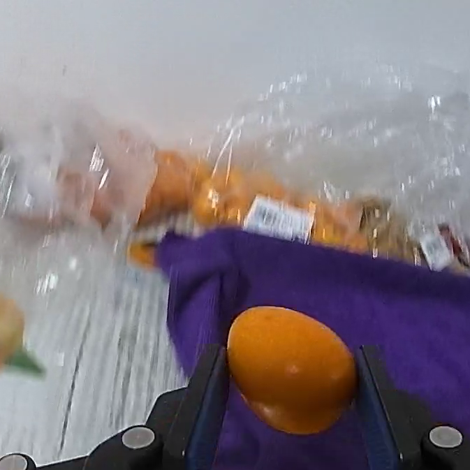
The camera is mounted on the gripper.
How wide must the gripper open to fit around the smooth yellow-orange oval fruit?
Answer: 38 mm
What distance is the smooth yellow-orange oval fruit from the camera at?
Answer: 105 mm
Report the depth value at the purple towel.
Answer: 344 mm
